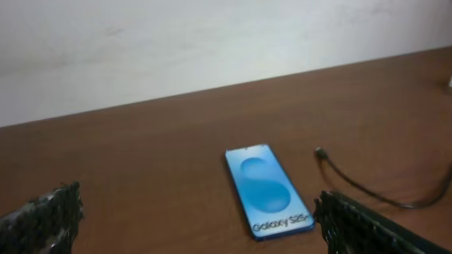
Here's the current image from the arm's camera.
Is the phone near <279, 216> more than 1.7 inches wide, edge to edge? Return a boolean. true
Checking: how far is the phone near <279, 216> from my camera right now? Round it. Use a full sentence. Relative to the camera, the phone near <279, 216> sits at a depth of 12 inches.
